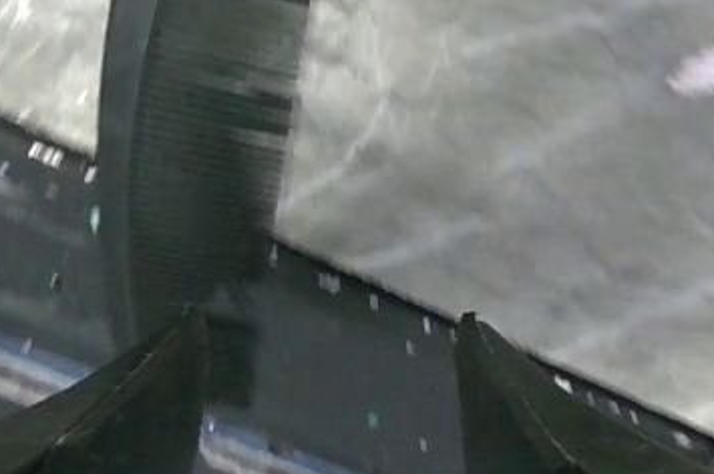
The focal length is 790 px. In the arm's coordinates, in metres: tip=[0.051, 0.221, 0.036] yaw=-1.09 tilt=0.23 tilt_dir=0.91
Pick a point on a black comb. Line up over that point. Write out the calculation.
Black comb: pixel (206, 35)
Where the gripper would land: (344, 252)
Error right in the image: about -0.024 m
Error up in the image: about 0.050 m
Image right, in the arm's axes = (cos(yaw), sin(yaw)) = (cos(-1.09), sin(-1.09)) = (0.462, -0.887)
Image up, in the arm's axes = (-sin(yaw), cos(yaw)) = (0.887, 0.462)
Move = error right * image right + error up * image up = -0.024 * (0.462, -0.887) + 0.050 * (0.887, 0.462) = (0.033, 0.044) m
New position = tip + move = (0.051, 0.221) + (0.033, 0.044) = (0.084, 0.265) m
Distance to move = sqrt(0.033^2 + 0.044^2) = 0.055 m
Lined up already (within 0.02 m)? 0.055 >= 0.02, so no
